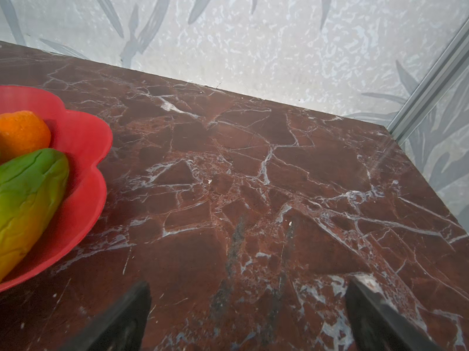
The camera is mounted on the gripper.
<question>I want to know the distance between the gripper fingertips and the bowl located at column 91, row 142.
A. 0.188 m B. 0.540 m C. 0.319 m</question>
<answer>A</answer>
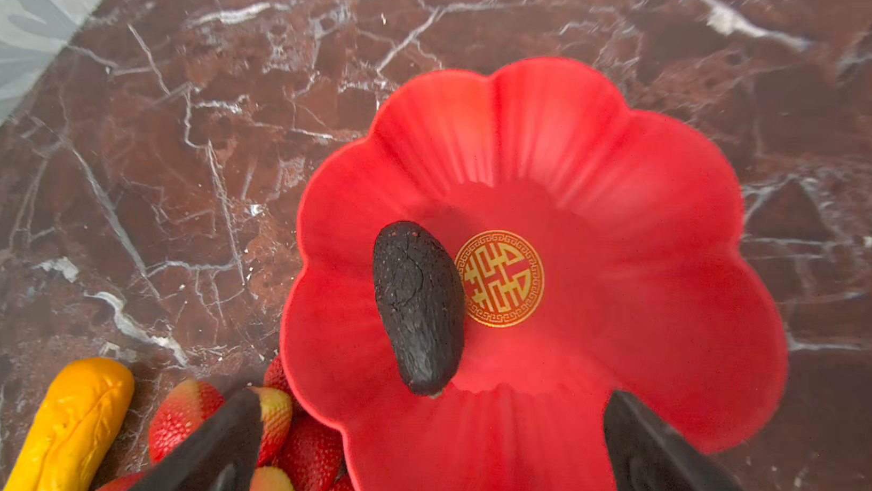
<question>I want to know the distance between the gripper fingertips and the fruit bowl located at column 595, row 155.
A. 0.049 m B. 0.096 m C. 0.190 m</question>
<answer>C</answer>
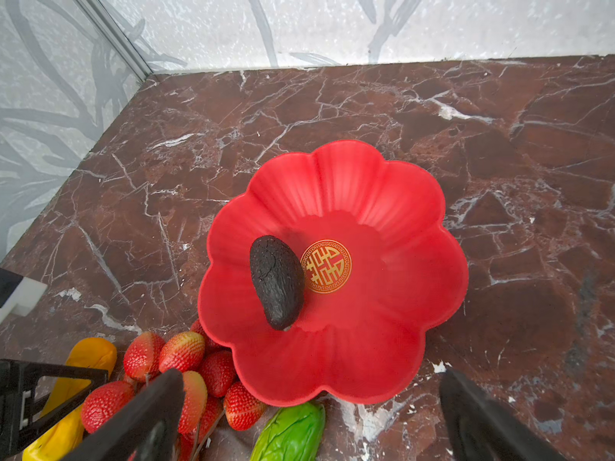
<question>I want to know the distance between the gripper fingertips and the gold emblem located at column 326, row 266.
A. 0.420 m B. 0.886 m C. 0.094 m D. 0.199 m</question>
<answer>D</answer>
